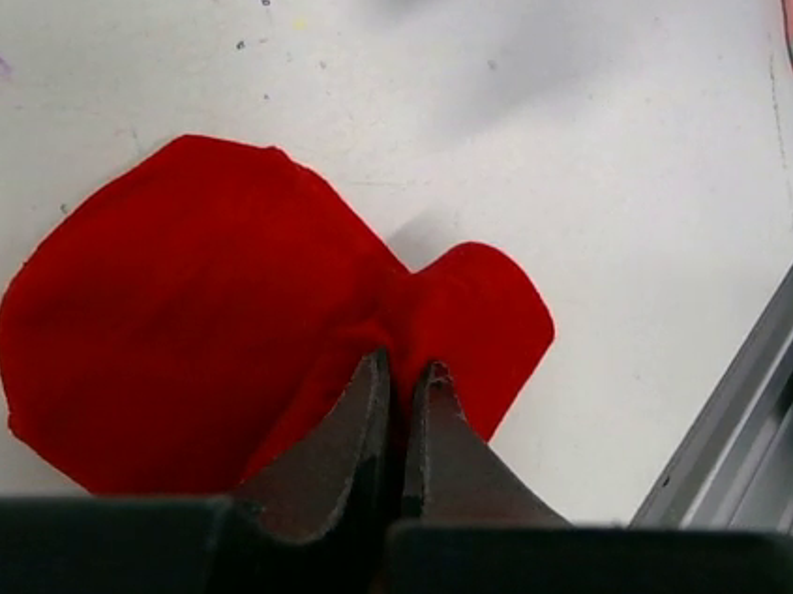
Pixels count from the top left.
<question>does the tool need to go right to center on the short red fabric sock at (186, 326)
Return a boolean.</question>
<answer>False</answer>
